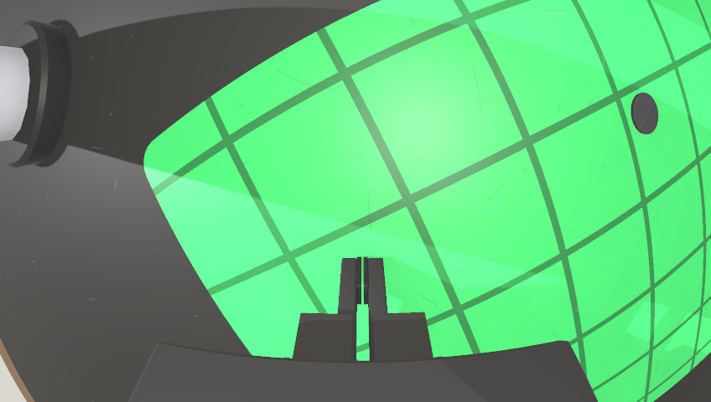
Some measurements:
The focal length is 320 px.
the coin at (x=644, y=113) distance from lens (cm) ... 10.2
3D dist pixel (x=606, y=131) to pixel (x=490, y=32) (cm) ... 6.6
depth to pixel (x=185, y=25) (cm) ... 11.3
depth to pixel (x=204, y=130) (cm) ... 12.1
camera range to pixel (x=606, y=131) (cm) ... 10.8
pixel (x=646, y=96) z distance from camera (cm) ... 10.0
pixel (x=615, y=99) camera depth (cm) ... 10.4
